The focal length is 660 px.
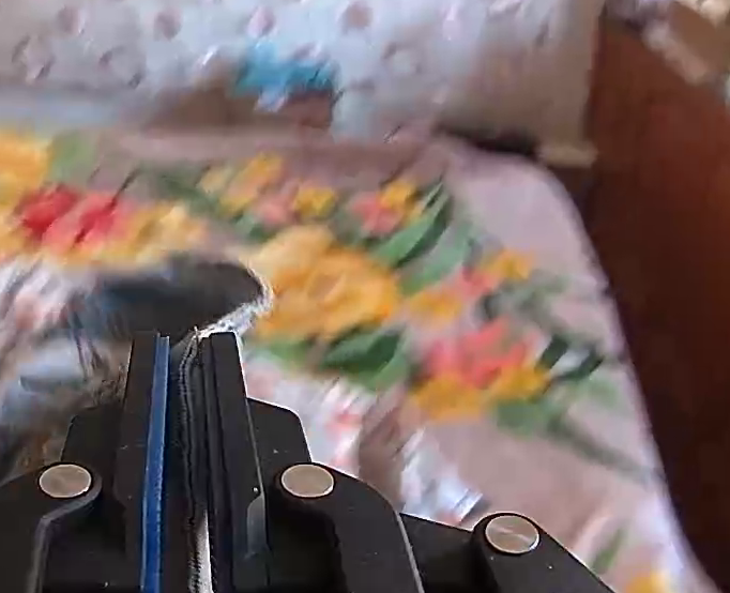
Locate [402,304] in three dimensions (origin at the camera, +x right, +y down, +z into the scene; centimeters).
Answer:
(5.6, 1.2, 98.0)

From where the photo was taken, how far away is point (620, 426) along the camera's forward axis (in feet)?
2.62

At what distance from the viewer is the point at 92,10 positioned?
6.129ft

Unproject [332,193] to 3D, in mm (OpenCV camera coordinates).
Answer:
(-60, -191, 1240)

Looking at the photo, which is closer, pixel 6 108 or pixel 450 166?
pixel 450 166

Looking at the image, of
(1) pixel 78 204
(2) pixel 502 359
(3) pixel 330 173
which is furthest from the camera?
(3) pixel 330 173

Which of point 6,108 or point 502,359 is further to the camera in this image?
point 6,108

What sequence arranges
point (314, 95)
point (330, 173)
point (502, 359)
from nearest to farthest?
point (502, 359) < point (330, 173) < point (314, 95)

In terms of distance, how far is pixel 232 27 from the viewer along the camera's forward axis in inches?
76.50

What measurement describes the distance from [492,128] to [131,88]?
1.20m

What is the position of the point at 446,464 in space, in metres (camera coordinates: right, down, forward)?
(0.096, 0.184, 0.725)

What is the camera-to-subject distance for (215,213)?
112.9 centimetres

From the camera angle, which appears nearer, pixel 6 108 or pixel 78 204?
pixel 78 204

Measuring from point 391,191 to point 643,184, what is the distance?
0.83 meters

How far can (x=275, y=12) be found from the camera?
1927 millimetres

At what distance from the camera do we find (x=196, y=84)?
6.668ft

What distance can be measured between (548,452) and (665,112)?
1.16 meters

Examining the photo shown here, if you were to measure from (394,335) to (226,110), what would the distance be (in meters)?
1.41

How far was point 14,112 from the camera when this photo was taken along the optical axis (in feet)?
6.73

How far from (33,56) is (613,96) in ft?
6.16

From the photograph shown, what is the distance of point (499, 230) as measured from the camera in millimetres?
1200

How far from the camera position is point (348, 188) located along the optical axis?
49.89 inches

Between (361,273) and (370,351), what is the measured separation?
184 mm
